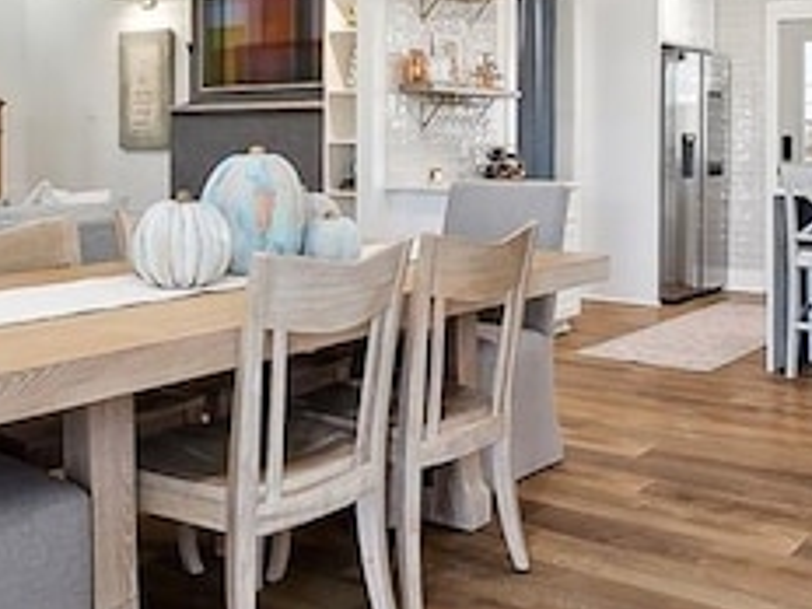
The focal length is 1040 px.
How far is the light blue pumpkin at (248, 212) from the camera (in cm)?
260.4
